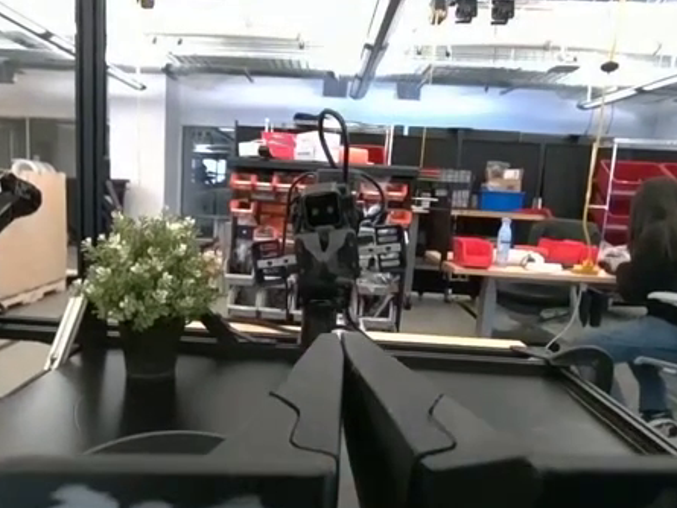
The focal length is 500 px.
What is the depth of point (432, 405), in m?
0.070
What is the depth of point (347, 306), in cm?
73.9
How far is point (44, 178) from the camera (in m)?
3.808
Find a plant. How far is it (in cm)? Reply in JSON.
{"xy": [151, 280], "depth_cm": 56.5}
